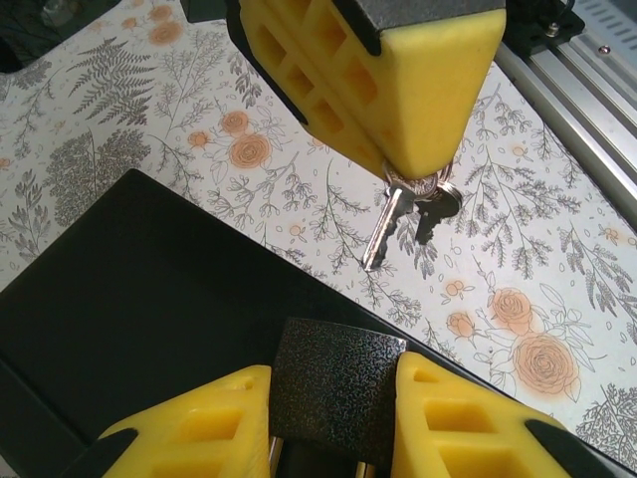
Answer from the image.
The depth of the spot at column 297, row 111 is 11.5 cm.
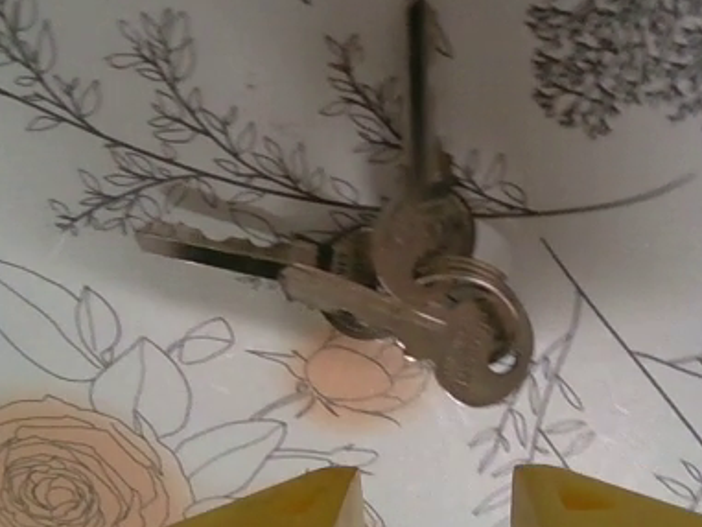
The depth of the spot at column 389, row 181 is 9.9 cm.
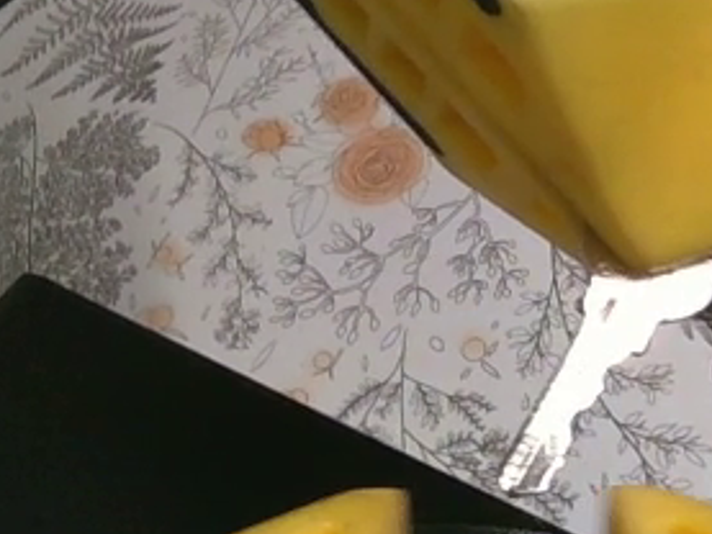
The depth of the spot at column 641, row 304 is 10.7 cm.
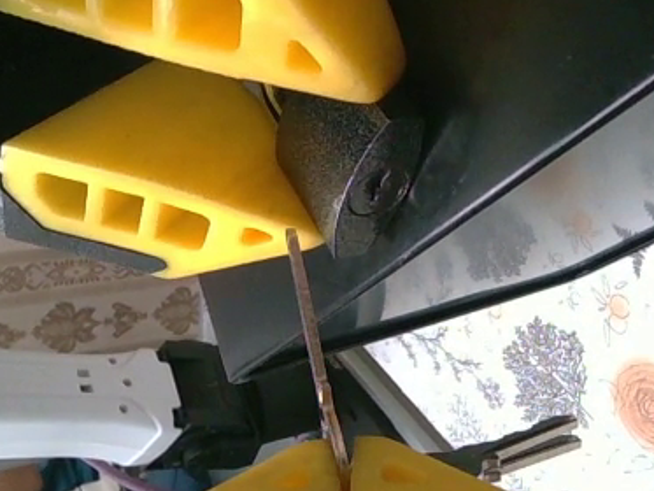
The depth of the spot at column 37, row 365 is 40.5 cm.
